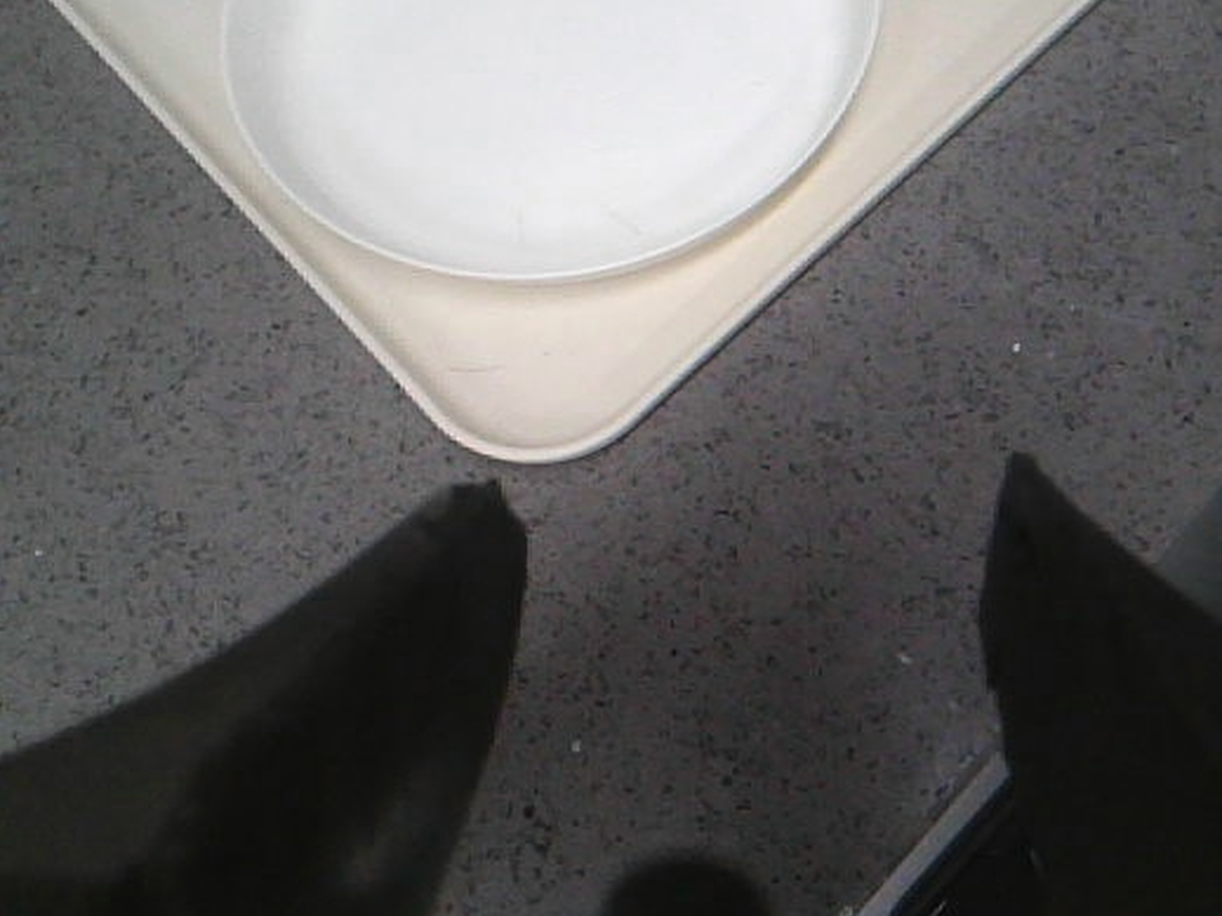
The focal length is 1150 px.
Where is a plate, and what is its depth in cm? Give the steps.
Location: (545, 31)
Opposite edges: (224, 35), (874, 35)
Size in pixels = 874 − 224 = 650 px
Actual size ≈ 18.2 cm
Depth = focal length × actual size / size in pixels = 1150 × 18.2 / 650 = 32.2 cm
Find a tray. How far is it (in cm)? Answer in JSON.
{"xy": [533, 373], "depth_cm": 29.6}
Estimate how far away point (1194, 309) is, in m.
0.296
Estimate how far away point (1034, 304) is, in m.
0.298
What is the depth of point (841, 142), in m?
0.321
